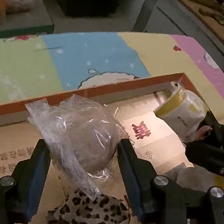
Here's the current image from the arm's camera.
> The pastel cartoon tablecloth at (x=11, y=69) — depth?
[1] 8.1 inches
[2] 5.3 inches
1
> Find the real distance, not the image one, between the pastel cartoon tablecloth at (x=11, y=69) and the counter at (x=214, y=26).
[1] 33.1 inches
[2] 55.3 inches
[3] 19.9 inches
[4] 11.9 inches
1
> closer to camera: the counter at (x=214, y=26) or the orange-rimmed cardboard tray at (x=11, y=117)?
[1] the orange-rimmed cardboard tray
[2] the counter
1
> If you measured straight from the orange-rimmed cardboard tray at (x=11, y=117) to the spot at pixel (x=133, y=97) with a ruler, what would you get?
[1] 35.7 inches
[2] 5.4 inches
[3] 10.1 inches
[4] 19.0 inches
2
> Which is farther out, the spot at pixel (x=96, y=175) or the spot at pixel (x=2, y=189)?
[1] the spot at pixel (x=96, y=175)
[2] the spot at pixel (x=2, y=189)
1
> Of the spot at pixel (x=215, y=36) and the spot at pixel (x=22, y=181), which sits deeper in the scene?
[1] the spot at pixel (x=215, y=36)
[2] the spot at pixel (x=22, y=181)
1
> the camera and the spot at pixel (x=16, y=147) less than 3 inches apart?
[1] Yes
[2] No
2
> Where along the depth axis is the spot at pixel (x=133, y=97), counting from the camera?
[1] 9.0 inches
[2] 4.2 inches
1
